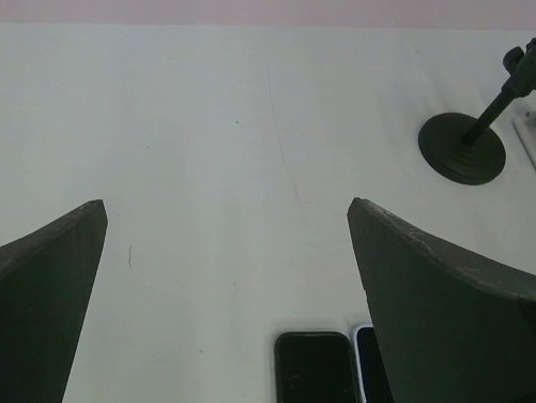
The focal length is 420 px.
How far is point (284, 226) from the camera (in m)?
0.49
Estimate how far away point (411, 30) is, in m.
0.71
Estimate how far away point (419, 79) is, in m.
0.64
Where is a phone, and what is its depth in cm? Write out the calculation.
Location: (316, 375)
Edge pixels: (275, 368), (352, 368)
Span in the image = 352 - 275 = 77 px
Physical span: about 7.5 cm
Distance = focal length * physical span / span in the image = 420 * 7.5 / 77 = 40.9 cm
